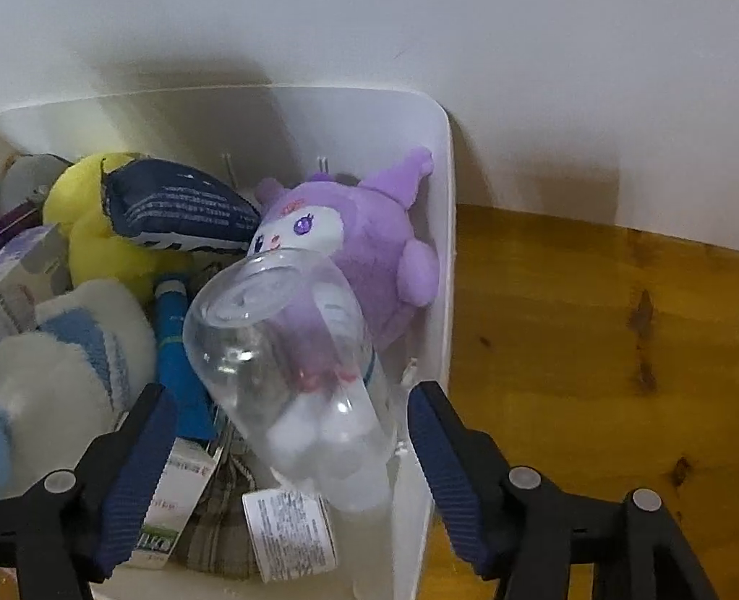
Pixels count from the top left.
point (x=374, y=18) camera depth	159 mm
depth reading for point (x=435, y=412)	102 mm
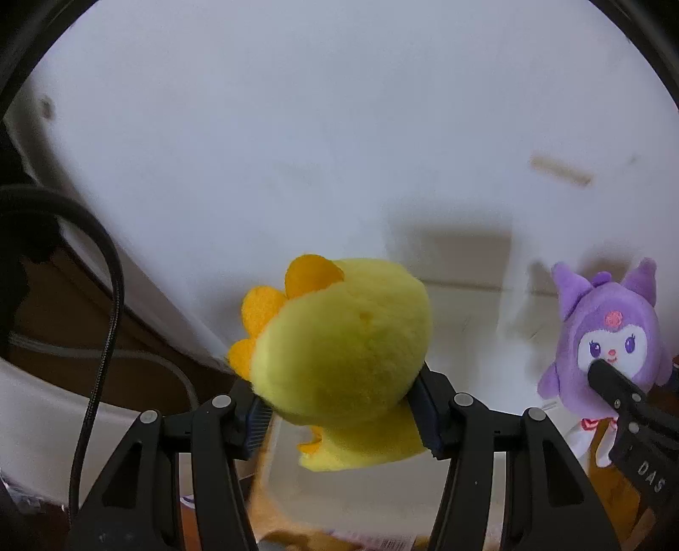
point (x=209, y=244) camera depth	282 mm
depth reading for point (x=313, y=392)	80 mm
